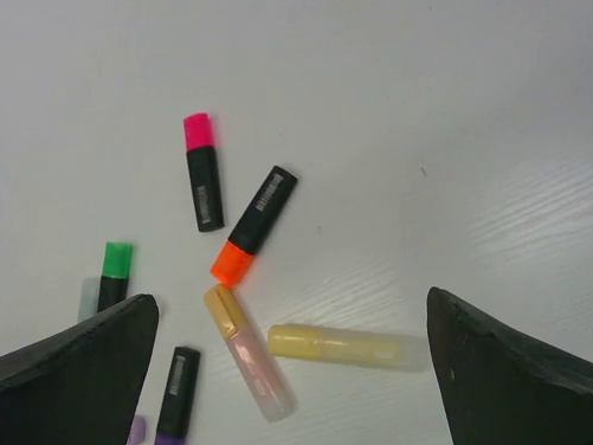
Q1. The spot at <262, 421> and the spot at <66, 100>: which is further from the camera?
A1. The spot at <66, 100>

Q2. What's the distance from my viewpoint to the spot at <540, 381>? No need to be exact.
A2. 75 millimeters

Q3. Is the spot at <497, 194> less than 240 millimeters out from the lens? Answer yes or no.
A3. No

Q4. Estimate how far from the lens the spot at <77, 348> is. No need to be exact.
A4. 98 millimeters

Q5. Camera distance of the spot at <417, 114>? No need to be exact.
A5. 351 millimeters

